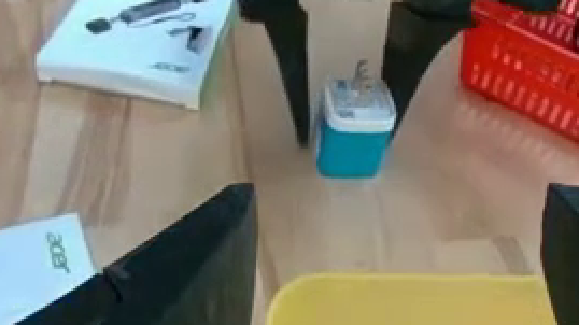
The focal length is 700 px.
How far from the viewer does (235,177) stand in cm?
33.4

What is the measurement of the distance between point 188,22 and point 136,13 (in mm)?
28

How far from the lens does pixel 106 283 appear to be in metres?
0.075

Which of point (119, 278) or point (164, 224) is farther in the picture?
point (164, 224)

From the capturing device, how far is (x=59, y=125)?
34.0 centimetres

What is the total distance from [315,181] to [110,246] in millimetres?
98

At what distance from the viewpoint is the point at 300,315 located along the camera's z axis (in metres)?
0.222

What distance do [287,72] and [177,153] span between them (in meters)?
0.067

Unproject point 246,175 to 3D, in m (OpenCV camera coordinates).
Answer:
(-0.020, 0.005, 0.335)

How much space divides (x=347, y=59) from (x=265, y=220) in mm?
132

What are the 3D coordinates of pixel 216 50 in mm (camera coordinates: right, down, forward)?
(-39, -62, 384)

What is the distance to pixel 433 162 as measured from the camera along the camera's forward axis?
0.358 meters

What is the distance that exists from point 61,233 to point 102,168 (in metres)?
0.052

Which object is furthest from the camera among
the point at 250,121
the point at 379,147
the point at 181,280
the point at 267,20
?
the point at 250,121

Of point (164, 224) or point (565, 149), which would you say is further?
point (565, 149)

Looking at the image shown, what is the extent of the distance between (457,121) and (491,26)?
5.5 centimetres

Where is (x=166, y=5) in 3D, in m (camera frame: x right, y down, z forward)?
(-0.068, -0.089, 0.394)

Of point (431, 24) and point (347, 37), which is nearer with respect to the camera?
point (431, 24)

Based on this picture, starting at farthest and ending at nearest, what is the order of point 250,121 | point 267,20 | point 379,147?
point 250,121
point 379,147
point 267,20

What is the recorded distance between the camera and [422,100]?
0.391m

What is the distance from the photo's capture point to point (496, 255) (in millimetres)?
322

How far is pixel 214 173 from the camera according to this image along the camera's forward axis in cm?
33.3

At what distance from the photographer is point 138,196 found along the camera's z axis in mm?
318
